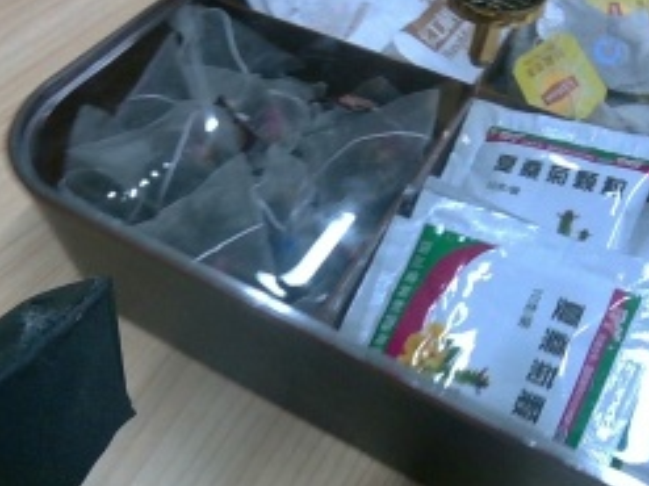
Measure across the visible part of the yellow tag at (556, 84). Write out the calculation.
True span ~ 2.8 cm
Edge pixels: (527, 102), (590, 64)
Apparent span = sqrt((590 - 527)**2 + (102 - 64)**2) = 74 px
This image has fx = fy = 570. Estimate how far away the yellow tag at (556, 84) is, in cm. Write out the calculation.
Depth = focal length * true span / apparent span = 570 * 2.8 / 74 = 21.6 cm
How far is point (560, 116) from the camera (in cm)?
20.2
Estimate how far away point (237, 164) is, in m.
0.191
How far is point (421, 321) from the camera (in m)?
0.165
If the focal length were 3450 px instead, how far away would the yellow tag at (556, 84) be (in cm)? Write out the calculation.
Depth = focal length * true span / apparent span = 3450 * 2.8 / 74 = 130.5 cm
